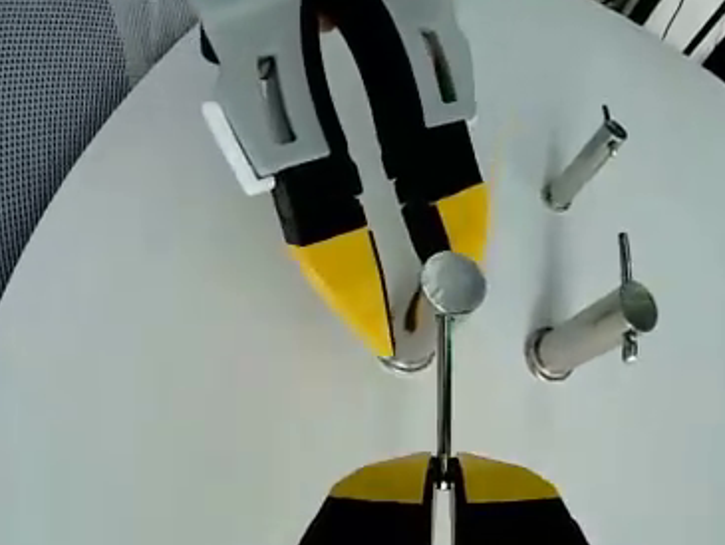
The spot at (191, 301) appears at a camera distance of 17.0 centimetres.
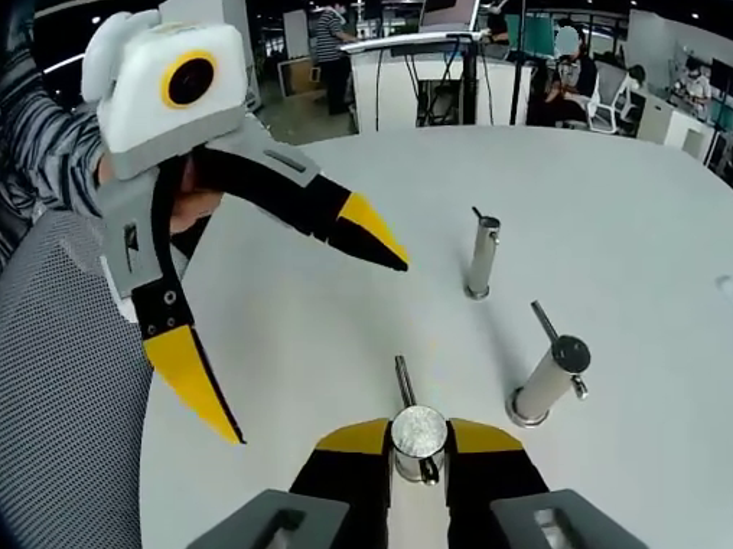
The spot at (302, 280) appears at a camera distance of 24.7 centimetres.
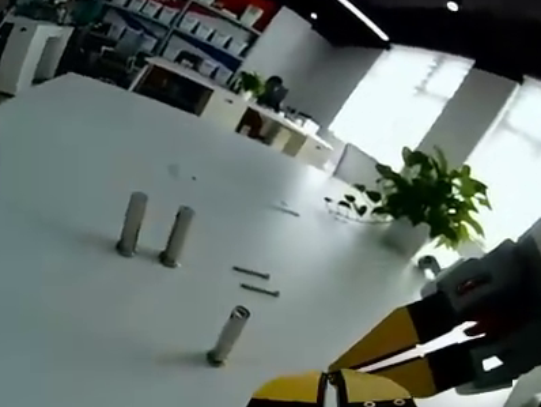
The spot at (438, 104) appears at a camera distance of 291.9 centimetres.
